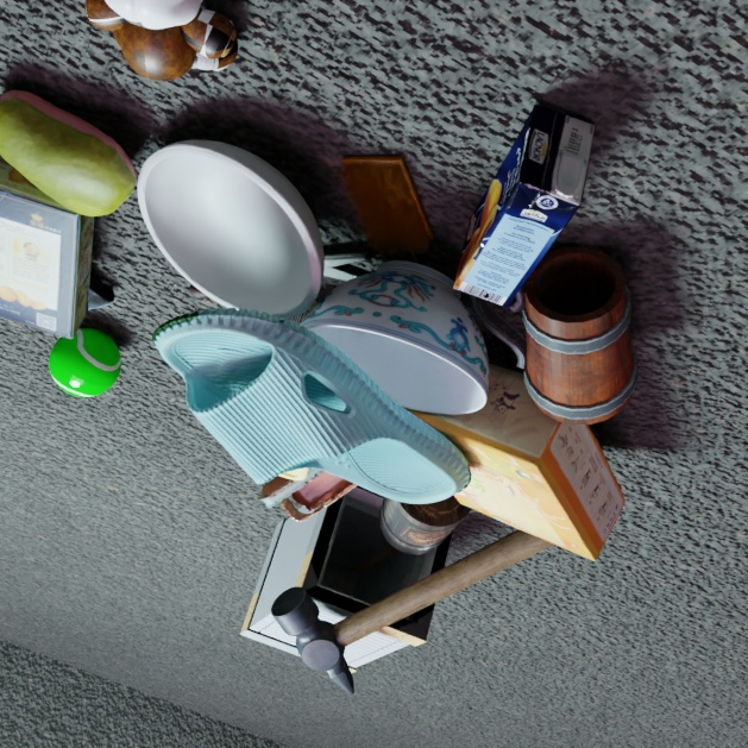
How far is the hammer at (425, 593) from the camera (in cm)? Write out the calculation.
Opposite edges: (330, 679), (526, 532)
True span parallel to the image plane ~ 24.1 cm
Span in the image = sqrt((526 - 330)**2 + (679 - 532)**2) = 245 px
Focal length ~ 1090 px
Depth = focal length * true span / span in the image = 1090 * 24.1 / 245 = 107.2 cm
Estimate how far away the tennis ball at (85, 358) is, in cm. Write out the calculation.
Opposite edges: (48, 362), (121, 362)
True span parallel to the image plane ~ 6.9 cm
Span in the image = 121 - 48 = 73 px
Depth = focal length * true span / span in the image = 1090 * 6.9 / 73 = 103.0 cm
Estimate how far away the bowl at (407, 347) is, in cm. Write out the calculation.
Opposite edges: (338, 284), (486, 405)
True span parallel to the image plane ~ 13.7 cm
Span in the image = sqrt((486 - 338)**2 + (405 - 284)**2) = 191 px
Depth = focal length * true span / span in the image = 1090 * 13.7 / 191 = 78.2 cm
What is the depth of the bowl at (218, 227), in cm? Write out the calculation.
Opposite edges: (150, 155), (317, 298)
True span parallel to the image plane ~ 15.4 cm
Span in the image = sqrt((317 - 150)**2 + (298 - 155)**2) = 220 px
Depth = focal length * true span / span in the image = 1090 * 15.4 / 220 = 76.3 cm
